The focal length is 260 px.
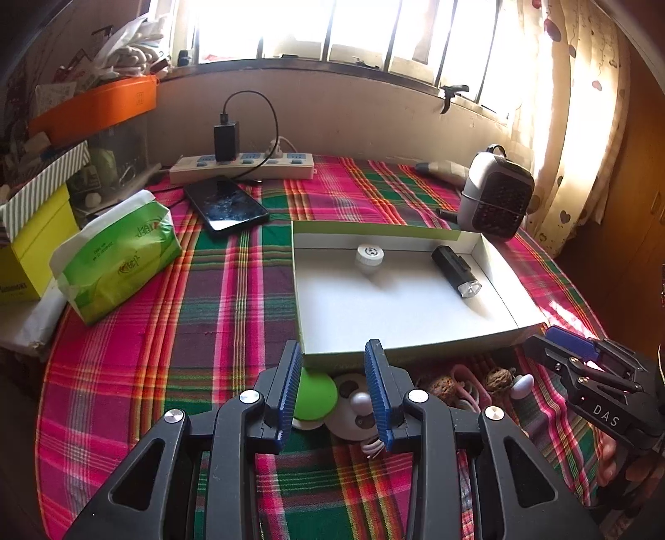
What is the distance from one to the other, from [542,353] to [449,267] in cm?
14.5

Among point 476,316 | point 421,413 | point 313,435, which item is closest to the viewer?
point 421,413

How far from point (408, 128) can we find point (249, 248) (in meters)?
0.51

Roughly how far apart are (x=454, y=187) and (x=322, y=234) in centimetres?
41.1

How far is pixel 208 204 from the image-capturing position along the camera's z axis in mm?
296

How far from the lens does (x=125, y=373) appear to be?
141mm

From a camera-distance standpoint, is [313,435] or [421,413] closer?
[421,413]

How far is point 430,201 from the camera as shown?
424 mm

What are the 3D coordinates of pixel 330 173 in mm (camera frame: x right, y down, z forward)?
(-3, -200, 442)

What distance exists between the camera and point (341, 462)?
13.0 centimetres

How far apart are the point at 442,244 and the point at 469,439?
267 millimetres

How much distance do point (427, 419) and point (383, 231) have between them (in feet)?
0.74

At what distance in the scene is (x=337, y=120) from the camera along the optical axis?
19.22 inches

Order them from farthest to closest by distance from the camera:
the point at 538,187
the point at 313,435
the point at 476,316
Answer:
the point at 538,187, the point at 476,316, the point at 313,435

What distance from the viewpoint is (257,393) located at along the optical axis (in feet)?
0.26

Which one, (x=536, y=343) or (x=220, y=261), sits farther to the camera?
(x=220, y=261)

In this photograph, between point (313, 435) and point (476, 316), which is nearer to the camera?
point (313, 435)

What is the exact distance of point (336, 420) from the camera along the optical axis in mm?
139

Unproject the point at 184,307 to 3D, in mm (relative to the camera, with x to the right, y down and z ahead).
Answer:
(-128, 22, 195)

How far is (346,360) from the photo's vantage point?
0.15m

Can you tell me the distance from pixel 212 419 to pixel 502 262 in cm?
31.1

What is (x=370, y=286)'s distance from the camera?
0.24 m

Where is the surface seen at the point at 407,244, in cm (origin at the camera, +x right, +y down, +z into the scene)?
(8.6, -4.4, 28.4)
